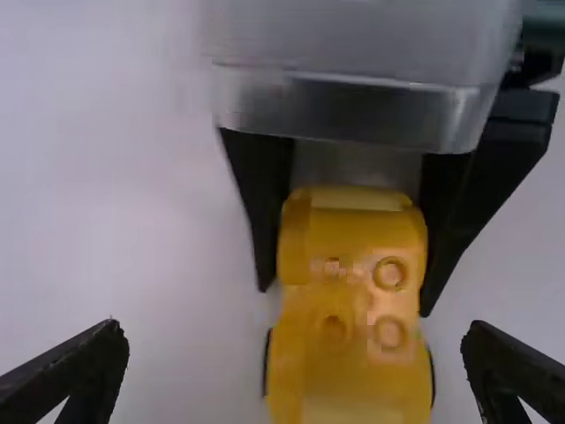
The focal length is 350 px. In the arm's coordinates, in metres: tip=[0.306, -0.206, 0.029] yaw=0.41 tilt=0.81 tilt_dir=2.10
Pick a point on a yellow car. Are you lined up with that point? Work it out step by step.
Yellow car: pixel (353, 309)
Spot straight below the gripper: (301, 339)
Error right in the image ≈ 0.018 m
Error up in the image ≈ 0.009 m
Image right, in the arm's axes = (cos(yaw), sin(yaw)) = (cos(0.41), sin(0.41)) = (0.917, 0.399)
Image up, in the arm's axes = (-sin(yaw), cos(yaw)) = (-0.399, 0.917)
Move = error right × image right + error up × image up = 0.018 × (0.917, 0.399) + 0.009 × (-0.399, 0.917) = (0.013, 0.015) m
New position = tip + move = (0.306, -0.206) + (0.013, 0.015) = (0.319, -0.191) m
Length of the move = √(0.013² + 0.015²) = 0.01985 m
Lined up (within 0.02 m)? 0.01985 < 0.02, so yes
